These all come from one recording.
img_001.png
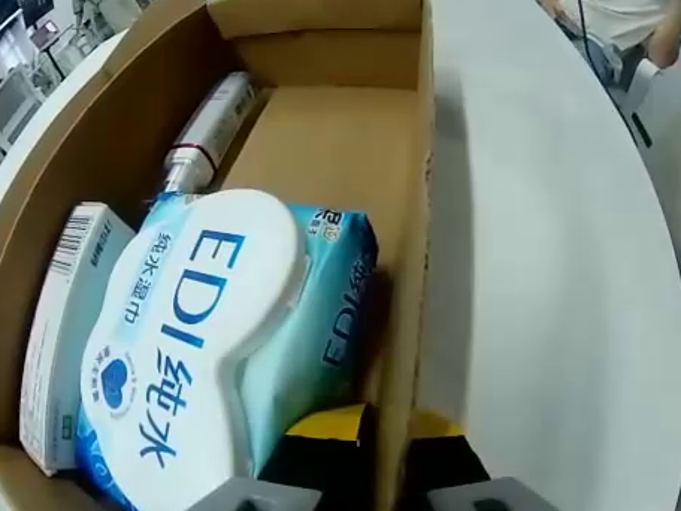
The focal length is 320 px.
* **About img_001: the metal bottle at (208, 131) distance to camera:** 17.0 cm
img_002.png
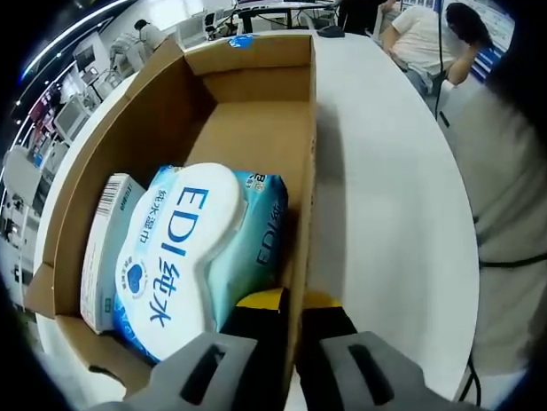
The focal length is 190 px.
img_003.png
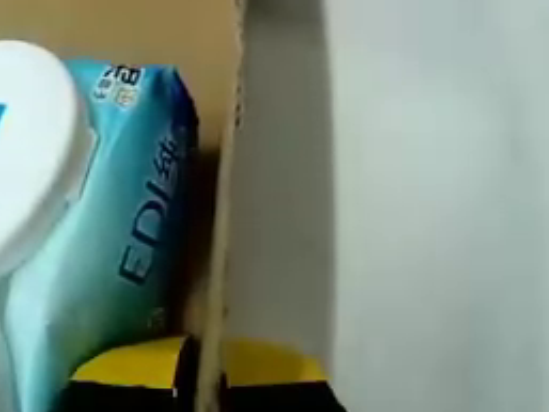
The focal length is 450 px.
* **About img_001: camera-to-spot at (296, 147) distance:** 18.9 cm
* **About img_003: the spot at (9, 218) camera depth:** 7.3 cm
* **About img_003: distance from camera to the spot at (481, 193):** 14.9 cm
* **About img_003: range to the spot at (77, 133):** 8.2 cm
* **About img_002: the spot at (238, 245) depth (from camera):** 8.5 cm
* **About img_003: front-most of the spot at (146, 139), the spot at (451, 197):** the spot at (146, 139)
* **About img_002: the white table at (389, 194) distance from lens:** 14.1 cm
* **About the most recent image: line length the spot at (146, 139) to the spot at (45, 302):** 4.3 cm
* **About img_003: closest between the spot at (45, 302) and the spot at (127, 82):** the spot at (45, 302)
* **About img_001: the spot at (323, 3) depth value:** 15.2 cm
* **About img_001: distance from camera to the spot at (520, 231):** 14.6 cm
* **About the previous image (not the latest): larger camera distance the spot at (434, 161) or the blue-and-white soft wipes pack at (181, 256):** the spot at (434, 161)
